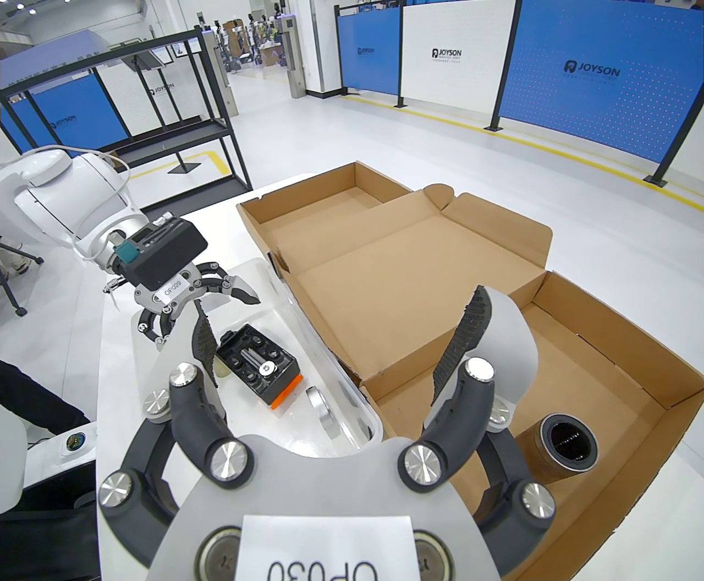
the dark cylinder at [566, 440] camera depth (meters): 0.23
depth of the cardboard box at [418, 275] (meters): 0.39
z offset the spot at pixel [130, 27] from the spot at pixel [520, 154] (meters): 0.82
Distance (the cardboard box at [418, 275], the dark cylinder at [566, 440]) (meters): 0.25
